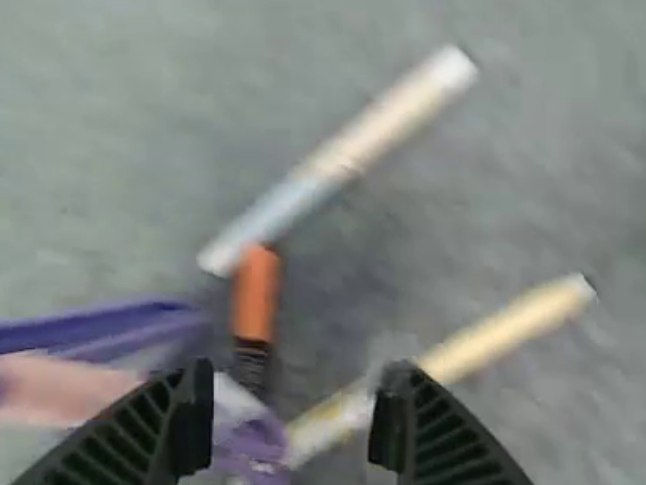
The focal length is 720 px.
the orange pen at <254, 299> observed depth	31 cm
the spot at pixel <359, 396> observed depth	29 cm
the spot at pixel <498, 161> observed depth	31 cm
